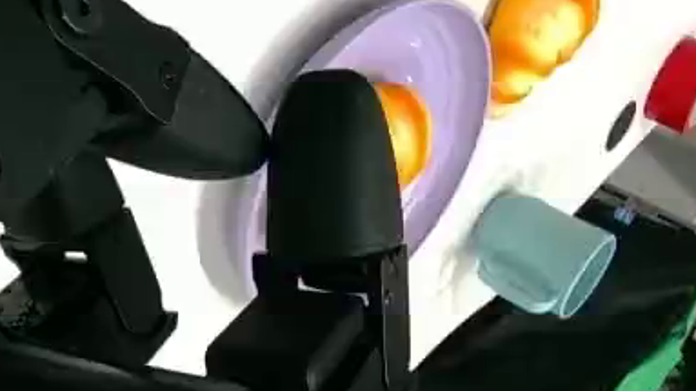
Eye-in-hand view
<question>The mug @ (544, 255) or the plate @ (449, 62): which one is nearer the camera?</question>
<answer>plate</answer>
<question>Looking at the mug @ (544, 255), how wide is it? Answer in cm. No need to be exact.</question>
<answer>11</answer>
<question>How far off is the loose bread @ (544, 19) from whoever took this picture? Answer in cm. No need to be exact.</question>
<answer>41</answer>
